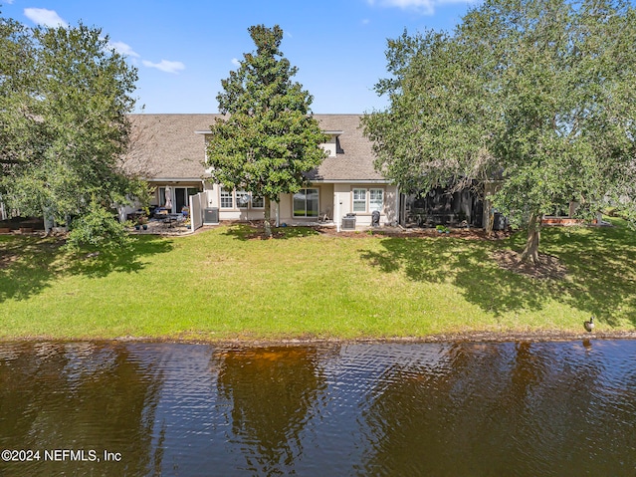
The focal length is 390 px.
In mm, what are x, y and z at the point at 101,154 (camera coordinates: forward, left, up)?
(15441, 8579, 3305)

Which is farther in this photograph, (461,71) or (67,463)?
(461,71)

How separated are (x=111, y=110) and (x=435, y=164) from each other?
1421 cm

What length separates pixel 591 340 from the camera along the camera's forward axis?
13.0 meters

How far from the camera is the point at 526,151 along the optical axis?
11.7 metres

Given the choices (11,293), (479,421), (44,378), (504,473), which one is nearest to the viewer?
(504,473)

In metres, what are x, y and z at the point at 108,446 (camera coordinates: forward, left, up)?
(8.02, 4.29, -4.27)

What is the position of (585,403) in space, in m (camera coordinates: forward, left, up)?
(9.45, -6.49, -4.01)

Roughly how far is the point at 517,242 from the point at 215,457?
18.8 m

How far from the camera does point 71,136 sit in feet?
46.9

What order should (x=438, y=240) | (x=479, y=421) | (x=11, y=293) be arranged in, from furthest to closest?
1. (x=438, y=240)
2. (x=11, y=293)
3. (x=479, y=421)

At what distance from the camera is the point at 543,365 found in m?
11.3

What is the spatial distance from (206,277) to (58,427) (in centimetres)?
853

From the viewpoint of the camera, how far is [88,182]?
49.3 feet

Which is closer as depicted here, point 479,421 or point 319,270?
point 479,421

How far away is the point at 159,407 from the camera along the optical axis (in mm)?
9215

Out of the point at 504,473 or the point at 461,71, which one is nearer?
the point at 504,473

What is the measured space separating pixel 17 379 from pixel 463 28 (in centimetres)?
2069

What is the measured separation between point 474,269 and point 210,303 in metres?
11.4

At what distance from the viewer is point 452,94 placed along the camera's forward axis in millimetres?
14744

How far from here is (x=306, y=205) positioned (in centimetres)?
2511

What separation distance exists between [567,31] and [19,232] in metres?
28.5

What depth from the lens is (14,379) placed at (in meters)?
10.3
